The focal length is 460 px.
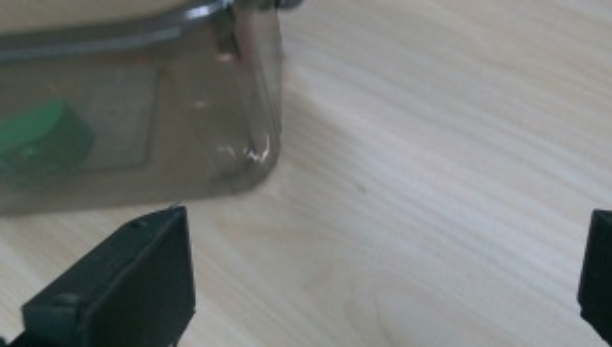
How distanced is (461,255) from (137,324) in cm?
17.5

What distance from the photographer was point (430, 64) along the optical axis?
276mm

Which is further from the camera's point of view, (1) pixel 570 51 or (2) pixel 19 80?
(1) pixel 570 51

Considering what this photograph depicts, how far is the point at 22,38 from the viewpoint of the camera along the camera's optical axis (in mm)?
132

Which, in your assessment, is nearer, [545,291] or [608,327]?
[608,327]

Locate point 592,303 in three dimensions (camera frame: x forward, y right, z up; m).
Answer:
(0.085, 0.057, -0.026)

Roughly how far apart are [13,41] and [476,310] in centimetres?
19.7

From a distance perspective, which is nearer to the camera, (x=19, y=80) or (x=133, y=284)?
(x=133, y=284)

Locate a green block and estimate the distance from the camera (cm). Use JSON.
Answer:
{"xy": [30, 141], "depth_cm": 18.2}

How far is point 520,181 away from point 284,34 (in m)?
0.172

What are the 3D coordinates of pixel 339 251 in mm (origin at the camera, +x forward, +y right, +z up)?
(225, 17, -39)

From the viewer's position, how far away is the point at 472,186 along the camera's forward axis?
23.2 centimetres

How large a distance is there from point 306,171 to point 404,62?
0.095 metres

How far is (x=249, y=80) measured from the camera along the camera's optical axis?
169mm

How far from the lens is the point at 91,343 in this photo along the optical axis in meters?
0.063

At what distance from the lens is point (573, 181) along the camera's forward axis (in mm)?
225

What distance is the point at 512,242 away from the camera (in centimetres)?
21.4

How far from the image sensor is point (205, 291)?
225 millimetres
